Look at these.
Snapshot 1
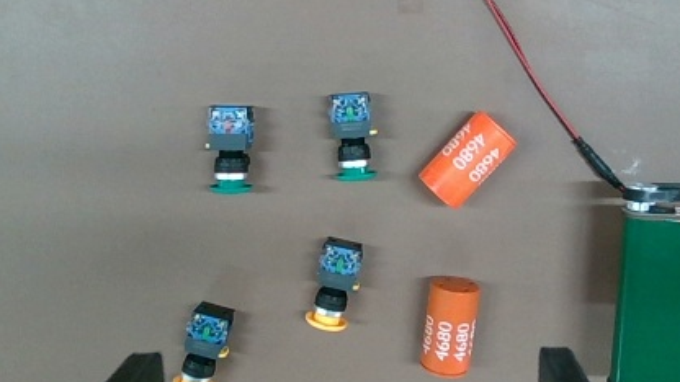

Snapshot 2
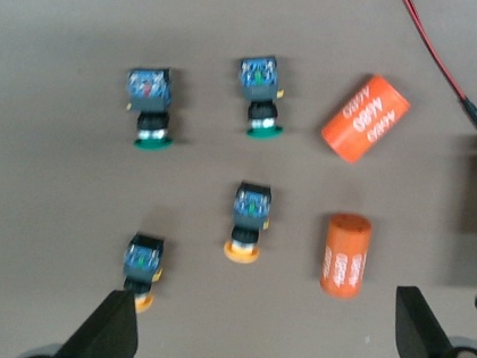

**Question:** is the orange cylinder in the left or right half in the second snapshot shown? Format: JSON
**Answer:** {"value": "right"}

